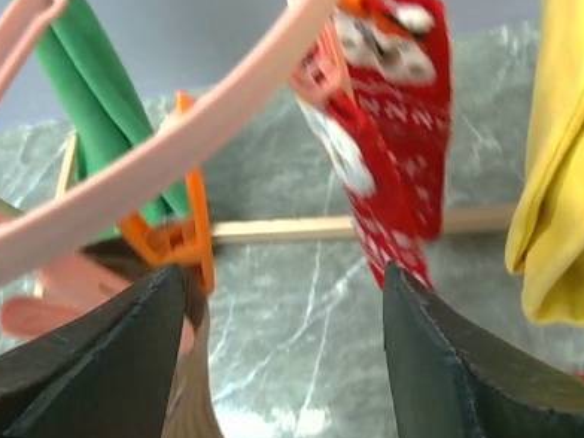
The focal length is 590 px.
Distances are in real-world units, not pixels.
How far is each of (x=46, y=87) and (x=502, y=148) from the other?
532mm

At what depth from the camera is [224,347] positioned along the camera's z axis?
570 millimetres

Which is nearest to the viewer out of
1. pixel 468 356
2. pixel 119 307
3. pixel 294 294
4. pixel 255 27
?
pixel 468 356

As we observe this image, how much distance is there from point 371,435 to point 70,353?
1.502 ft

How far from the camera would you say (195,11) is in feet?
2.004

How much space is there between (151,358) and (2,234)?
0.169ft

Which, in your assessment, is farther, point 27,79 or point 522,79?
point 27,79

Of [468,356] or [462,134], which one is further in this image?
[462,134]

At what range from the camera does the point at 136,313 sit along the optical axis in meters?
0.108

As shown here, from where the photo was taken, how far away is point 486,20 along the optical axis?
0.628m

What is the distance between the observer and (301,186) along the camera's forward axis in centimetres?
61.6

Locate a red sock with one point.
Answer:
(401, 136)

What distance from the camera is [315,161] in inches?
24.55

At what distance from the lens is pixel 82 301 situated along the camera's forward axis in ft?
0.598

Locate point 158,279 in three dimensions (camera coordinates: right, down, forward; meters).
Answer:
(-0.030, 0.013, 0.131)

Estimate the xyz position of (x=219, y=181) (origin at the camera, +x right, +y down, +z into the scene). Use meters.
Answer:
(-0.079, -0.042, 0.646)

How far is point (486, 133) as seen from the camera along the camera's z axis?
0.584 m

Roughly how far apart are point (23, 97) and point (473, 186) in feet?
1.802

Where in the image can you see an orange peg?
(186, 242)
